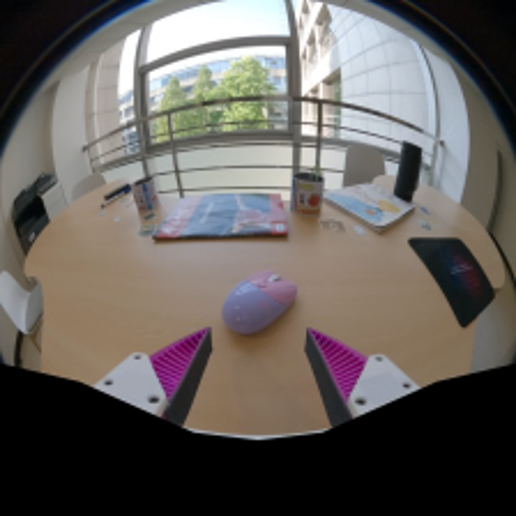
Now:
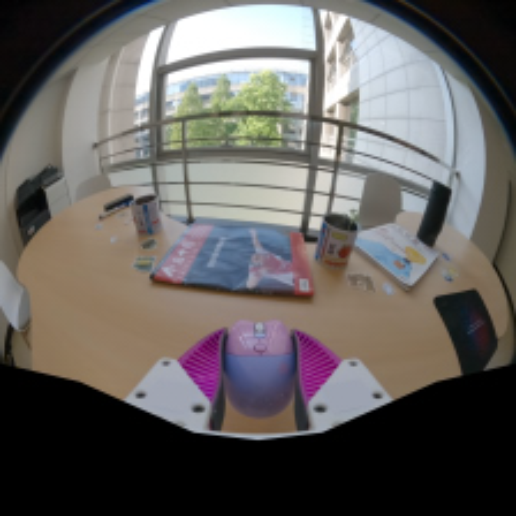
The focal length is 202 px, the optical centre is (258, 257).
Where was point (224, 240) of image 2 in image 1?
[213, 204]
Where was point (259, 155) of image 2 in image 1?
[244, 138]
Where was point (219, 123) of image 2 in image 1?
[204, 112]
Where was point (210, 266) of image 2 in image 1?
[202, 222]
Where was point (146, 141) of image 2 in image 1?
[133, 138]
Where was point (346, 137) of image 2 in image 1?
[327, 113]
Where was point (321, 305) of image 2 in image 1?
[295, 242]
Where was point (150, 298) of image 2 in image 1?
[154, 251]
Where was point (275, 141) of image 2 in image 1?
[261, 124]
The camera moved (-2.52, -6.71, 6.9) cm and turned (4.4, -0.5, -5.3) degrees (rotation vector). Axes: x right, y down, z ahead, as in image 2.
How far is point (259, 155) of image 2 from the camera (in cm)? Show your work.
Same point in image 1: (244, 138)
Lens distortion: too large to triangulate
Depth ≈ 152.2 cm
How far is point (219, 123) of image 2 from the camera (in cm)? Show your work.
Same point in image 1: (204, 112)
Lens distortion: too large to triangulate
Depth ≈ 137.9 cm
